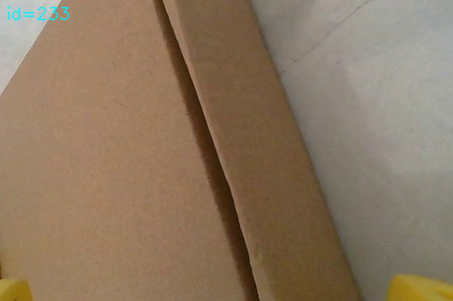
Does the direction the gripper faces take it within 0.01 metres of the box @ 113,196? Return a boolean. false
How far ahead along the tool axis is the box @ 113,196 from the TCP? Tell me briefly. Around 0.047 metres to go.
